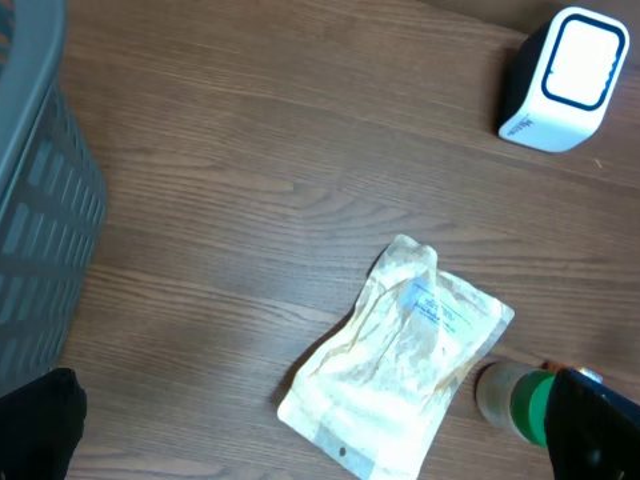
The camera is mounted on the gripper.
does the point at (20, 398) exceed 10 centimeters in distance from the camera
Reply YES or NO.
NO
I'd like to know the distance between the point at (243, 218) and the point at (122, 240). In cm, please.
12.1 centimeters
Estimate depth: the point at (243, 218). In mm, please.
440 millimeters
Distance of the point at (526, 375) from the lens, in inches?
14.9 inches
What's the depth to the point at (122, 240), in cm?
41.3 centimeters
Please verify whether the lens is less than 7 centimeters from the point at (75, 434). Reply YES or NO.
NO
